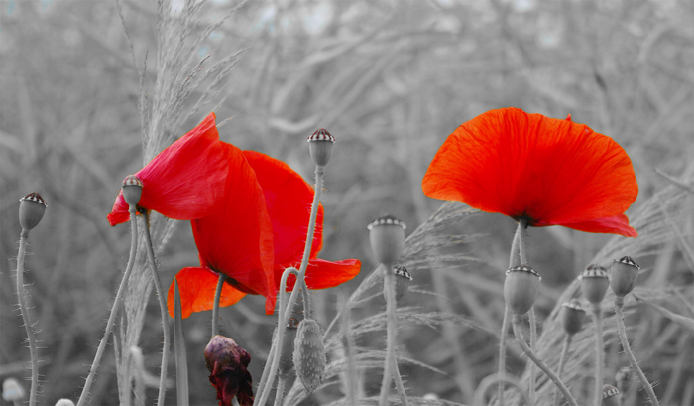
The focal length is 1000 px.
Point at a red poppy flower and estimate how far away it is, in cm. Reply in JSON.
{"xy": [535, 172], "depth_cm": 32.0}
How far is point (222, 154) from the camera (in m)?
0.287
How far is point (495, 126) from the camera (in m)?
0.317
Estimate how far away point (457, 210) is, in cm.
34.9
